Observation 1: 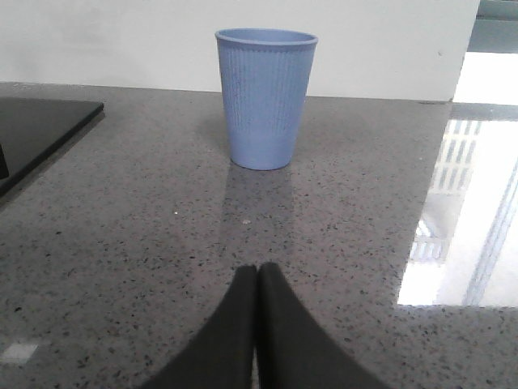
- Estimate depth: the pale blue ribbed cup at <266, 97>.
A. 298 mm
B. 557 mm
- A. 298 mm
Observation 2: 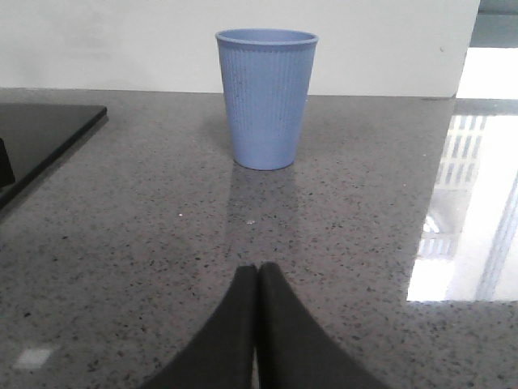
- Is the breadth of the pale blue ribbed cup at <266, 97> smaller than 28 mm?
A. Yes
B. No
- B. No
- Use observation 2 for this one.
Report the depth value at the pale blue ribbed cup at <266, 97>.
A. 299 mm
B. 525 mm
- A. 299 mm
